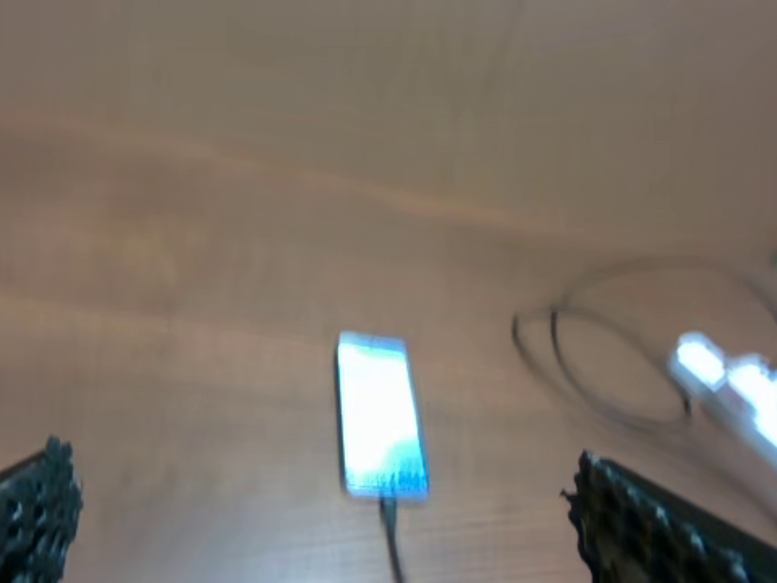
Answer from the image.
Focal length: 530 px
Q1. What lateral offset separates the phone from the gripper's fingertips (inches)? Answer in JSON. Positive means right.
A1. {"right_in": 1.8}

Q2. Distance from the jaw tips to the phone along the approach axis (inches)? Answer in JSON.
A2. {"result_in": 11.6}

